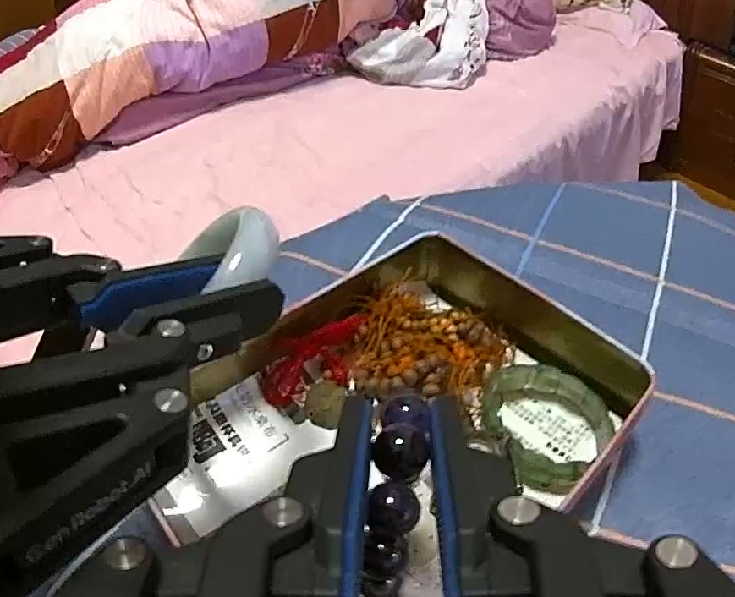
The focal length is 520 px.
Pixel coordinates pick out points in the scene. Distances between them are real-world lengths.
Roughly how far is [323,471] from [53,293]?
9.3cm

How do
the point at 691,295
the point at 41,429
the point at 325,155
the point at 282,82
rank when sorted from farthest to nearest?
the point at 282,82 → the point at 325,155 → the point at 691,295 → the point at 41,429

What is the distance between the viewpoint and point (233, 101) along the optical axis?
91.9 centimetres

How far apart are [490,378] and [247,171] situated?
1.881ft

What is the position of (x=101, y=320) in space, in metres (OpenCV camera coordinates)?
(-0.075, 0.007, 0.133)

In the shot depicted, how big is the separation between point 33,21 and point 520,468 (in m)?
2.849

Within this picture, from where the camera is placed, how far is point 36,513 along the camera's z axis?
0.066m

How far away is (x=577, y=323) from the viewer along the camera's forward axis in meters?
0.234

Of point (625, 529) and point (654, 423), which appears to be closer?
point (625, 529)

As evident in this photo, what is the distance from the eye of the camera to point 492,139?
0.782m

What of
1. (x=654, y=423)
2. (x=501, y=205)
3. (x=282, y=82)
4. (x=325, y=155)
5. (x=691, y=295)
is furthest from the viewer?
(x=282, y=82)

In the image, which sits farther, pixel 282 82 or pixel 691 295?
pixel 282 82

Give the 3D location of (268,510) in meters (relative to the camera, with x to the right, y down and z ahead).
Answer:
(-0.017, 0.035, 0.081)

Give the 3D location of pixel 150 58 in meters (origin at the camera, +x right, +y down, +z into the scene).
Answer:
(-0.379, -0.409, 0.774)

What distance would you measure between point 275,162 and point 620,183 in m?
0.501

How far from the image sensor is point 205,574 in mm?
66

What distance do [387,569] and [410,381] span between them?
124 mm

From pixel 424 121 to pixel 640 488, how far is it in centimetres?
72.7

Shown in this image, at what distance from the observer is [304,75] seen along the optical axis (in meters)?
0.972

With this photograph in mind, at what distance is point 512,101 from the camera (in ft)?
2.929

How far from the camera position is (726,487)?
0.203 metres

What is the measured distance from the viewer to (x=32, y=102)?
70.8cm
